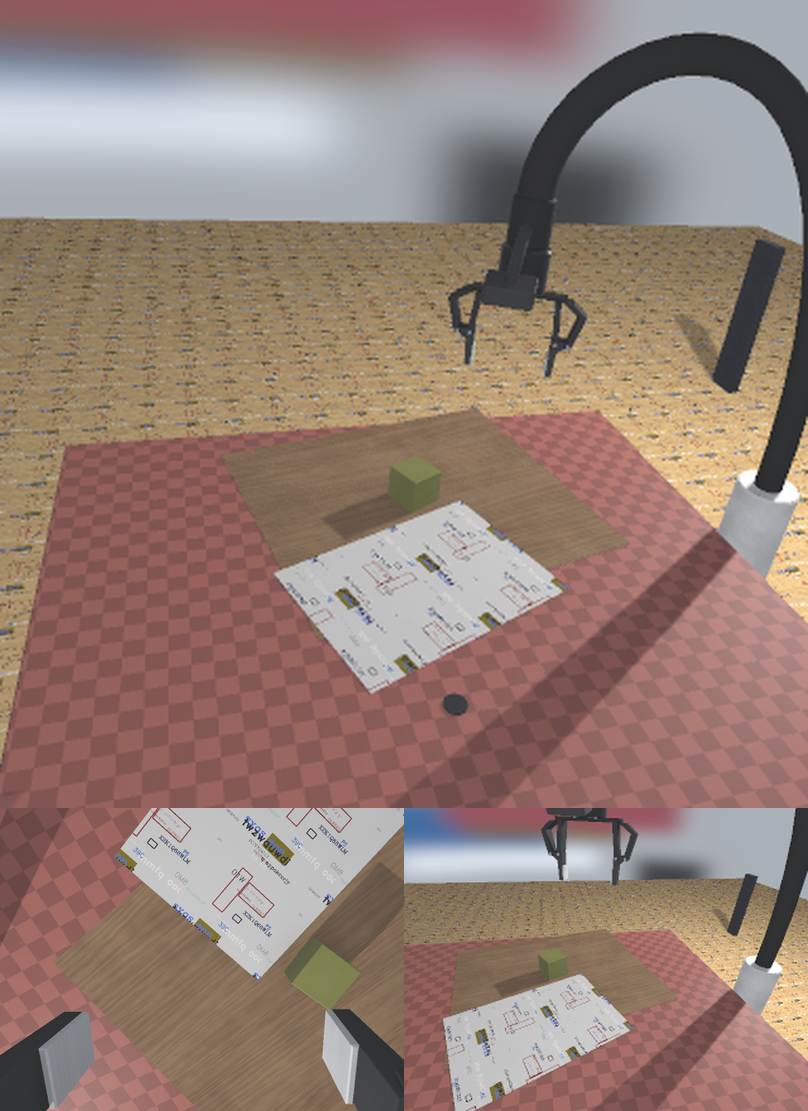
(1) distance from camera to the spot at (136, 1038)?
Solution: Approximately 38.3 centimeters.
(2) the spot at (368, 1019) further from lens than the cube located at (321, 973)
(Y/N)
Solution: Y.
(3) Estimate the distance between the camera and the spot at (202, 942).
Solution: Approximately 34.8 centimeters.
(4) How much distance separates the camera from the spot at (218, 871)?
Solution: Approximately 32.9 centimeters.
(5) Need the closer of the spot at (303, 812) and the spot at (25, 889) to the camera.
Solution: The spot at (303, 812).
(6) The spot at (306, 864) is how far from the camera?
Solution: Approximately 31.6 centimeters.
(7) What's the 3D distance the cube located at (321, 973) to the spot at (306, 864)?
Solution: Approximately 12.1 centimeters.
